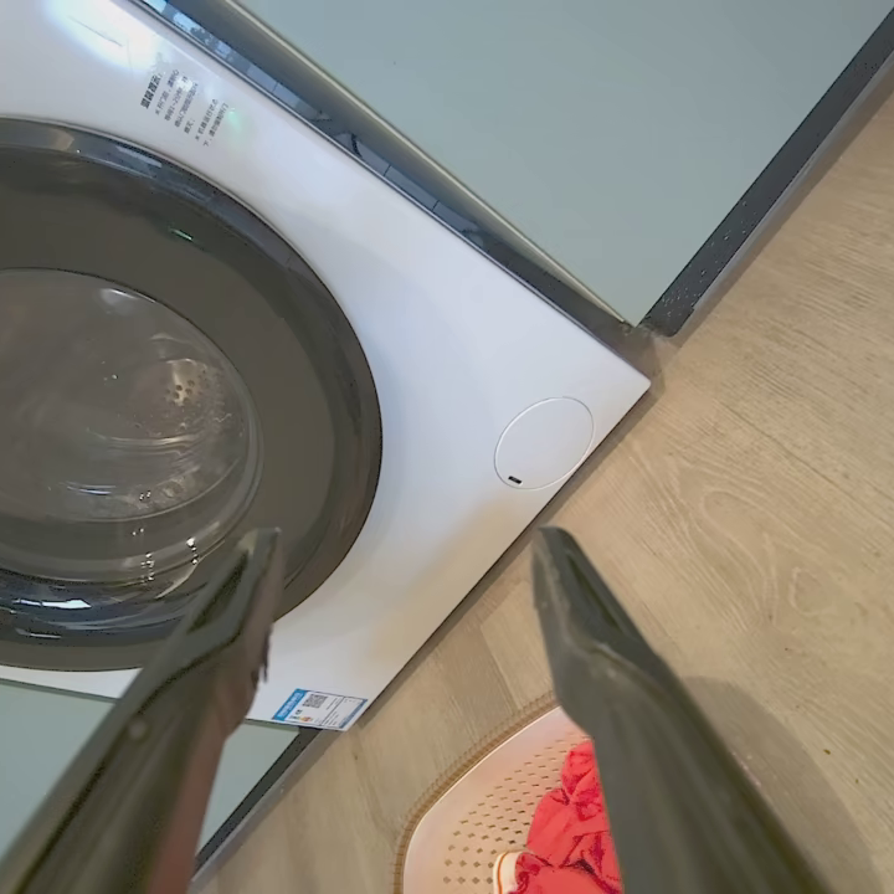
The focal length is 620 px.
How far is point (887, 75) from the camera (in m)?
0.571
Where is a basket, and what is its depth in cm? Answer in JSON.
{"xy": [477, 820], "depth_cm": 52.9}
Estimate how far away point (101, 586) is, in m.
0.590
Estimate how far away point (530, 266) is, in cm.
54.6
